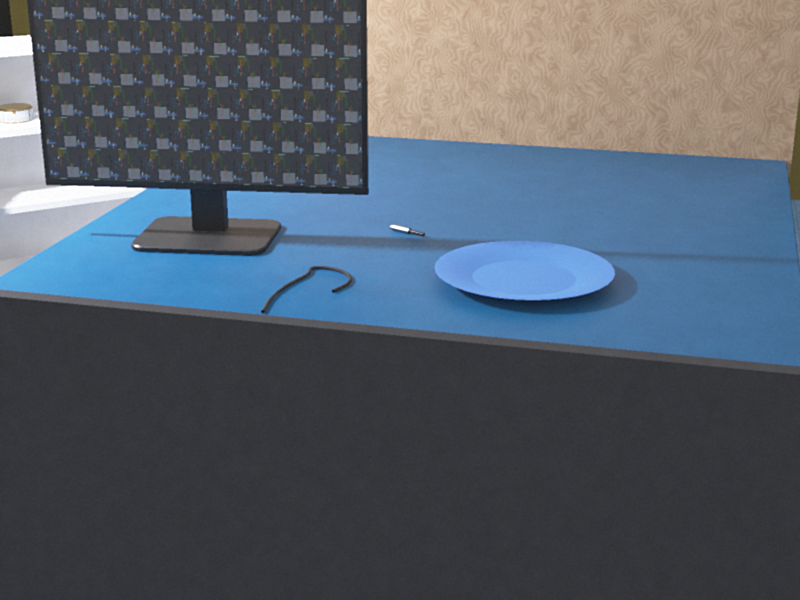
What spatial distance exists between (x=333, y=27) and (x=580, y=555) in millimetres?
968

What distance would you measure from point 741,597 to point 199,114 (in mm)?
1149

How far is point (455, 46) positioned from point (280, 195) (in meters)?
0.583

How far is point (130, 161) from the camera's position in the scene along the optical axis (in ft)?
6.629

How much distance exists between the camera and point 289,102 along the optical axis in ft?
6.420

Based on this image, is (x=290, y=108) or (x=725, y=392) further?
(x=290, y=108)

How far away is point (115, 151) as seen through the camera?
2.018m

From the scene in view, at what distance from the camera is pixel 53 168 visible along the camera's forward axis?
2040 mm

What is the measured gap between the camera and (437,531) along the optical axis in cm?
131.3

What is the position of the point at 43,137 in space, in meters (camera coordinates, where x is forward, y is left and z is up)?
(2.023, 0.578, 0.263)

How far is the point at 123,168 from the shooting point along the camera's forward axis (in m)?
2.026

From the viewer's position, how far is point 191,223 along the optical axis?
82.64 inches

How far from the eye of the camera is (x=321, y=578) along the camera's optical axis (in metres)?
1.371

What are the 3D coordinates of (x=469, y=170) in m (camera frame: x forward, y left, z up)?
(2.465, -0.137, 0.256)

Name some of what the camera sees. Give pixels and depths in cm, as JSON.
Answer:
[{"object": "plate", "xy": [524, 270], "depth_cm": 189.3}]

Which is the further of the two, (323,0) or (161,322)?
(323,0)

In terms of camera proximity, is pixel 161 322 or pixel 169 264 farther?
pixel 169 264

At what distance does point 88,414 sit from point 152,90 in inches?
29.80
